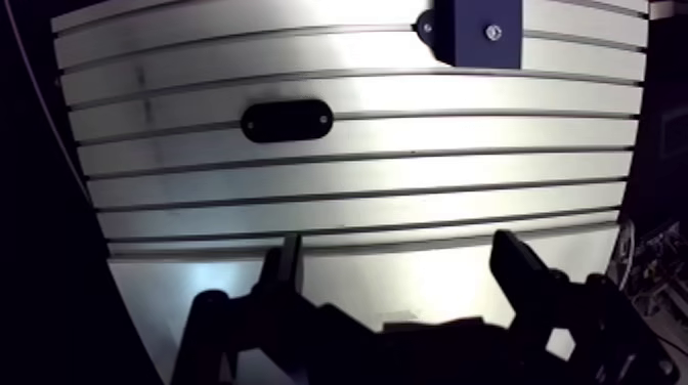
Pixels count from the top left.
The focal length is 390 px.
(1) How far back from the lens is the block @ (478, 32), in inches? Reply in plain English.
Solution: The block @ (478, 32) appears at a camera distance of 13.1 inches.
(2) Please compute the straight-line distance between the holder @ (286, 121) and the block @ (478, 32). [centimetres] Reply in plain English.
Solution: The holder @ (286, 121) and the block @ (478, 32) are 22.4 centimetres apart.
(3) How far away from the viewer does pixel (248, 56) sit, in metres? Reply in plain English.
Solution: The range from the camera to pixel (248, 56) is 0.408 metres.
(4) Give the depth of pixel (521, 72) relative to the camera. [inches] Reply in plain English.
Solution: Seen from the camera, pixel (521, 72) lies at a depth of 16.6 inches.
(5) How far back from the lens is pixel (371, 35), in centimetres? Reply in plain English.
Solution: The camera sees pixel (371, 35) at a depth of 40.0 centimetres.
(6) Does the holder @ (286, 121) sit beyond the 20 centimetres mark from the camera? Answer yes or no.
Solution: Yes.
